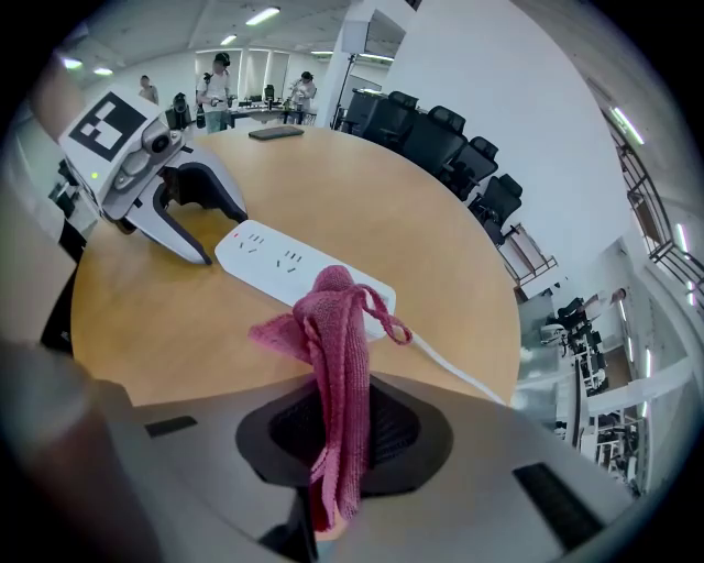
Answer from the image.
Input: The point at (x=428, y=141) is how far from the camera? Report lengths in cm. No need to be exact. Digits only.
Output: 128
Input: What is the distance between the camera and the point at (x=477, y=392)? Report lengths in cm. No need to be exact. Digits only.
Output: 18
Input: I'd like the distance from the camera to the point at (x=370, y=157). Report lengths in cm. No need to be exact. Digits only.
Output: 44
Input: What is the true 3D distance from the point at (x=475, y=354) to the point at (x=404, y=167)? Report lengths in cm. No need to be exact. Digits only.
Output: 60
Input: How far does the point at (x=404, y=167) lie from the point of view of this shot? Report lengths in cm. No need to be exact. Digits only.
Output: 49
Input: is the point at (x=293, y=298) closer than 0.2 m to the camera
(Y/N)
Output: Y
